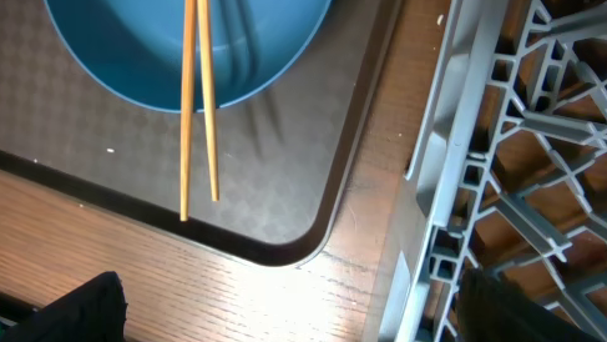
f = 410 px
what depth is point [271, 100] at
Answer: approximately 0.290 metres
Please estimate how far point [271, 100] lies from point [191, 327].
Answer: approximately 0.208 metres
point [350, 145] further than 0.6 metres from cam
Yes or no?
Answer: no
